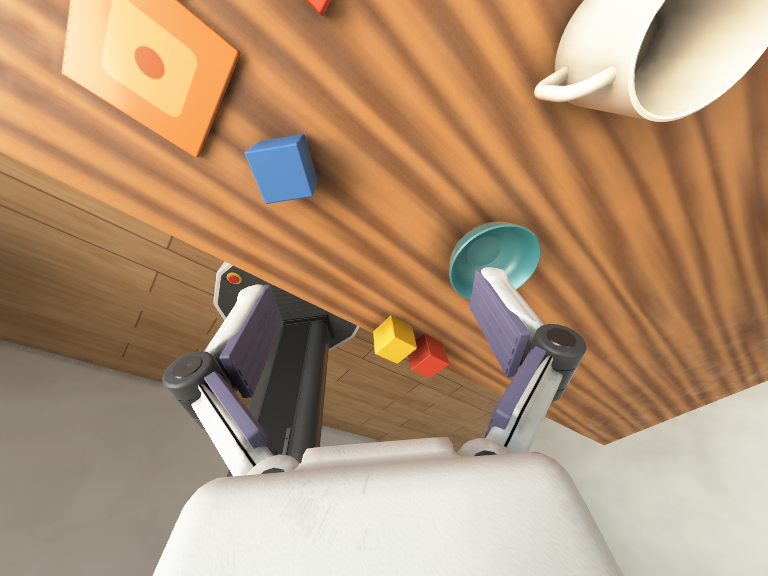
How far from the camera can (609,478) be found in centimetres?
189.1

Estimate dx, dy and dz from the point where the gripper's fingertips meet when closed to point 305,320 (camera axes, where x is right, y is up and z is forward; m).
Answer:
(-0.304, -0.124, 0.940)

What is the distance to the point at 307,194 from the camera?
27.8cm

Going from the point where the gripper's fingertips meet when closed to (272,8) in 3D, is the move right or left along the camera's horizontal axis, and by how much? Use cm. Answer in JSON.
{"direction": "left", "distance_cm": 8.9}

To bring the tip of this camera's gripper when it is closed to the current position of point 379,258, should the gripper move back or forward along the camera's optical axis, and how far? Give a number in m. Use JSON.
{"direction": "forward", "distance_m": 0.255}

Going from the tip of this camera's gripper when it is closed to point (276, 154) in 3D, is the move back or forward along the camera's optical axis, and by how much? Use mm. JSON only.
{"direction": "forward", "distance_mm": 116}

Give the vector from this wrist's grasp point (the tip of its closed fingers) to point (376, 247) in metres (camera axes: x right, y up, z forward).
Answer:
(-0.006, 0.060, 0.244)

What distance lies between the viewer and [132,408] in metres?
1.485

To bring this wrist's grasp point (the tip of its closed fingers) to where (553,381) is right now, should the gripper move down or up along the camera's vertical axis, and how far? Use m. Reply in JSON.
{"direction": "down", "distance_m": 0.025}

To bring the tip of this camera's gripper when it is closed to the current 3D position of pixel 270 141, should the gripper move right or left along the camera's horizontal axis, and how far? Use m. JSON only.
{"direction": "left", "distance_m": 0.110}

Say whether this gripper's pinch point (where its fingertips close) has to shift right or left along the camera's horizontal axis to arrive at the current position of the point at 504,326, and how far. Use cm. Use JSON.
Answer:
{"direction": "right", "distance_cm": 5.0}

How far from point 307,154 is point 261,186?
0.191 feet

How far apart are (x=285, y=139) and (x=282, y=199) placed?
58mm

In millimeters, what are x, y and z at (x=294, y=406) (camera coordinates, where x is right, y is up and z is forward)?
(-261, -346, 800)

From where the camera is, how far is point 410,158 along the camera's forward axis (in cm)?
31.2

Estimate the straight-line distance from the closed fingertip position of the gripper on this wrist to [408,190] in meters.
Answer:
0.236

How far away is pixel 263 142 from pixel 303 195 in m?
0.066

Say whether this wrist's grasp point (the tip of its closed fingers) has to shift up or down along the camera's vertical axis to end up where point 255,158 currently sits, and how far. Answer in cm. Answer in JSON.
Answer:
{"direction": "up", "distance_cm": 12.4}

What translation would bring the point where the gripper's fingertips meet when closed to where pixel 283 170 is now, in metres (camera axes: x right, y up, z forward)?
(-0.091, 0.116, 0.125)

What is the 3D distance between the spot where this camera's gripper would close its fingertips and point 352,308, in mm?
315
